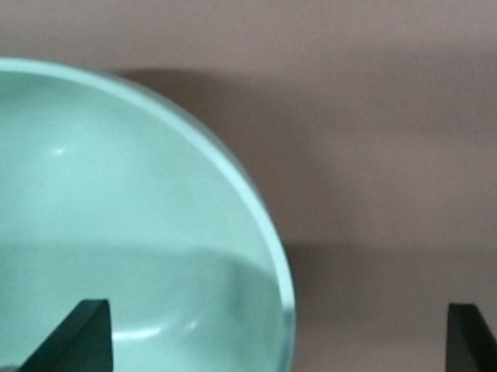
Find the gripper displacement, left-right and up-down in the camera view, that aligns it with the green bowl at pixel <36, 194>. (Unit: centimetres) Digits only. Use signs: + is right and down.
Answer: [-8.0, -3.0]
